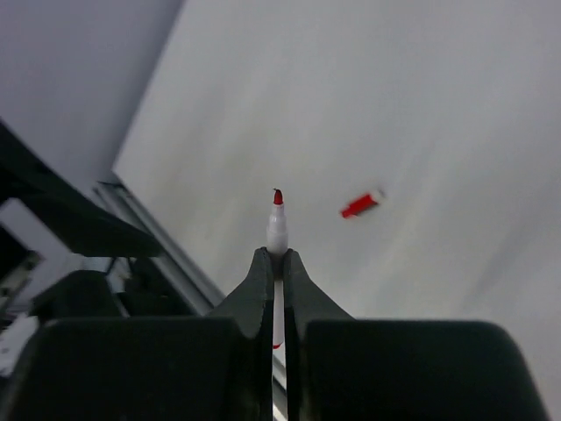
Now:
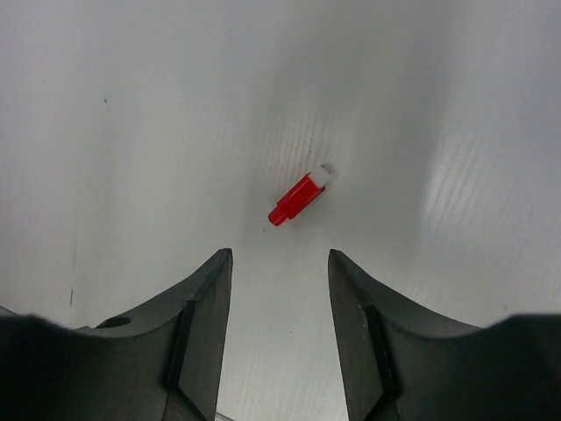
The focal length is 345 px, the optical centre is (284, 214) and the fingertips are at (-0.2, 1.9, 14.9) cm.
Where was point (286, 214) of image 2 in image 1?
[351, 210]
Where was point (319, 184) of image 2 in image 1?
[374, 200]
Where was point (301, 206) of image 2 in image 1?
[361, 209]
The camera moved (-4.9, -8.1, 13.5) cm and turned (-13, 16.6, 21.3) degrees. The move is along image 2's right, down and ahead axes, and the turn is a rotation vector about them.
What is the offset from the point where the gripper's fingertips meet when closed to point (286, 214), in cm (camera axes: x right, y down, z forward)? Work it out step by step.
Same point in image 1: (351, 210)
Lens distortion: small
With the camera's turn undone = (351, 210) rotated by (13, -16.6, -21.3) degrees = (232, 126)
Parallax in y = 126 - 214 = -88 px
Pixels from centre = 126 - 214 = -88 px
Depth = (focal length * move down - pixels from centre * move ahead) / parallax = (345 * (-8.1) - (-88) * 13.5) / (-88) = (-2794.5 - (-1188)) / (-88) = -1606.5 / (-88) = 18.3 cm
Right of the camera = (x - centre x) * depth / focal length = (286 - 284) * 18.3 / 345 = 0.1 cm
Down from the camera = (y - centre y) * depth / focal length = (214 - 214) * 18.3 / 345 = 0.0 cm
From the fingertips = (right, down, depth) - fingertips = (0.1, 0.0, 18.3) - (-0.2, 1.9, 14.9) = (0.3, -1.9, 3.4) cm
Between the fingers? no
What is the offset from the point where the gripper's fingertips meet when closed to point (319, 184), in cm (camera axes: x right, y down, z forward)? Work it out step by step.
Same point in image 1: (374, 200)
Lens distortion: small
With the camera's turn undone = (374, 200) rotated by (13, -16.6, -21.3) degrees = (249, 108)
Parallax in y = 108 - 184 = -76 px
Pixels from centre = 108 - 214 = -106 px
Depth = (focal length * move down - pixels from centre * move ahead) / parallax = (345 * (-8.1) - (-106) * 13.5) / (-76) = (-2794.5 - (-1431)) / (-76) = -1363.5 / (-76) = 17.9 cm
Right of the camera = (x - centre x) * depth / focal length = (319 - 284) * 17.9 / 345 = 1.8 cm
Down from the camera = (y - centre y) * depth / focal length = (184 - 214) * 17.9 / 345 = -1.6 cm
From the fingertips = (right, down, depth) - fingertips = (1.8, -1.6, 17.9) - (-0.2, 1.9, 14.9) = (2.0, -3.5, 3.0) cm
Between the fingers? no
